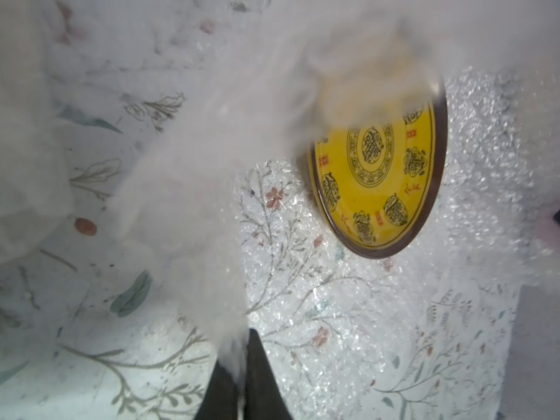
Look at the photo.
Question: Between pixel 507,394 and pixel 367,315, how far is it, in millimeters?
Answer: Straight line: 548 mm.

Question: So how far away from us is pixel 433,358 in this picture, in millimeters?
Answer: The camera is 285 mm from pixel 433,358.

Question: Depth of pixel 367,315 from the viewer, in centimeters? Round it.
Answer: 20 cm from the camera.

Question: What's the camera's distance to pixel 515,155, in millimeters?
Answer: Estimated at 371 mm.

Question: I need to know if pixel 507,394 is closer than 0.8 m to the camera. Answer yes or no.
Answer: yes

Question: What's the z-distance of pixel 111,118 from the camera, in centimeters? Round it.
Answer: Maybe 8 cm.

